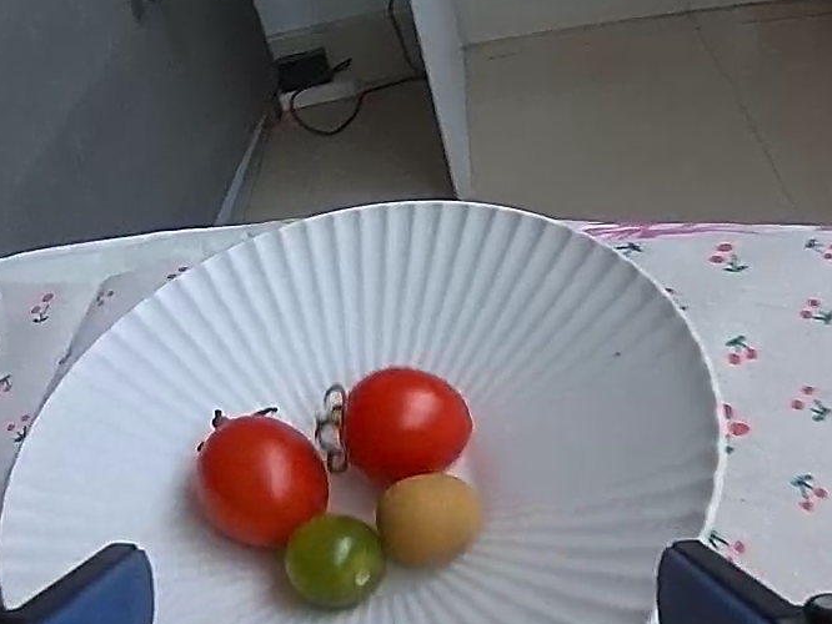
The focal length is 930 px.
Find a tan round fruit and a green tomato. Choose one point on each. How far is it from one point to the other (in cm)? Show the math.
Tan round fruit: pixel (429, 519), depth ≈ 24.9 cm
Green tomato: pixel (332, 553), depth ≈ 24.6 cm
Difference in the image plane ≈ 2.7 cm
Depth difference = 24.9 - 24.6 = 0.3 cm
Total distance = √(difference in the image plane² + depth difference²) = √(2.7² + 0.3²) = 2.7 cm
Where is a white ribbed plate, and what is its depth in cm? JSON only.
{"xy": [589, 390], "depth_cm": 27.1}
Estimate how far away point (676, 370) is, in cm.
25.1
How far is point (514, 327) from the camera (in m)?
0.297
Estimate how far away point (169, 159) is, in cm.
84.3
